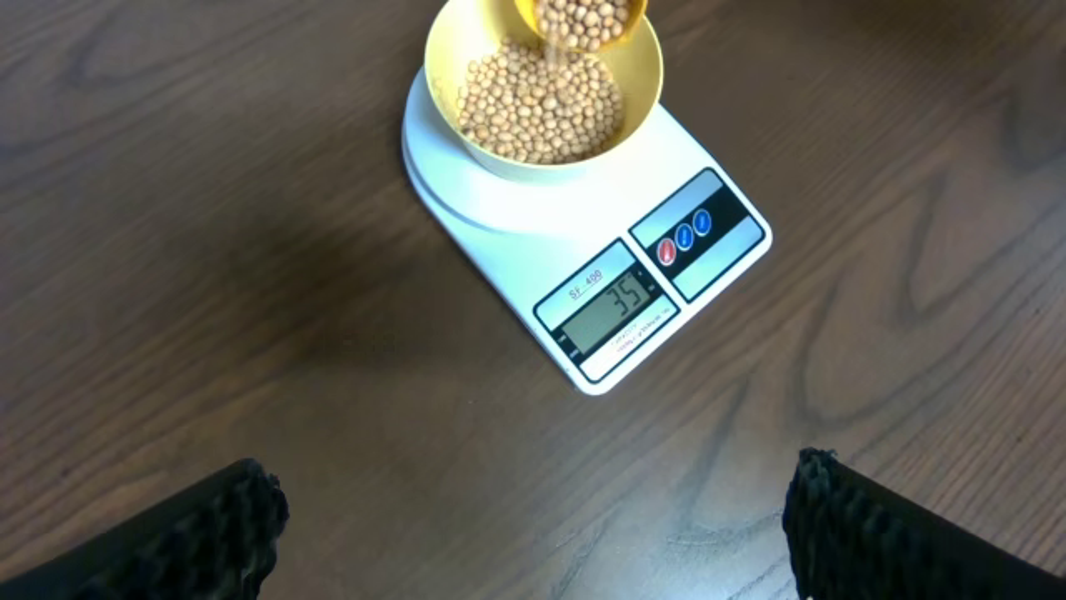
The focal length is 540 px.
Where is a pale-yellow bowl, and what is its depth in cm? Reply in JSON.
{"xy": [635, 60], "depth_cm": 29.0}
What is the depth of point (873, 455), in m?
0.307
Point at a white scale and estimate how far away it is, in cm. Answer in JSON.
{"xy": [608, 250], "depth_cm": 30.9}
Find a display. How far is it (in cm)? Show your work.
Position in the image: (623, 297)
Endpoints: (573, 340), (641, 284)
Span in the image = sqrt((641 - 573)^2 + (340 - 284)^2) = 88 px
Actual span: about 5.1 cm
Distance from the camera = focal length * actual span / span in the image = 540 * 5.1 / 88 = 31.3 cm
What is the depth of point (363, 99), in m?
0.352
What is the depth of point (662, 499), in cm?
29.7
